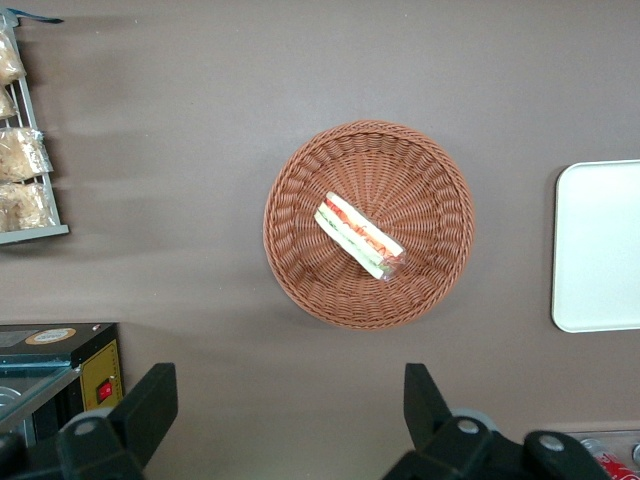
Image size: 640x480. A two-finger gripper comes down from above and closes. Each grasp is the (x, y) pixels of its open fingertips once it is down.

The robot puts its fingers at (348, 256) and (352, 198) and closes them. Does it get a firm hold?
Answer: No

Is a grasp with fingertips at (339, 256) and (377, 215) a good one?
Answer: Yes

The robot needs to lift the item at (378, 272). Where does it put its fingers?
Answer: [[338, 253], [373, 212]]

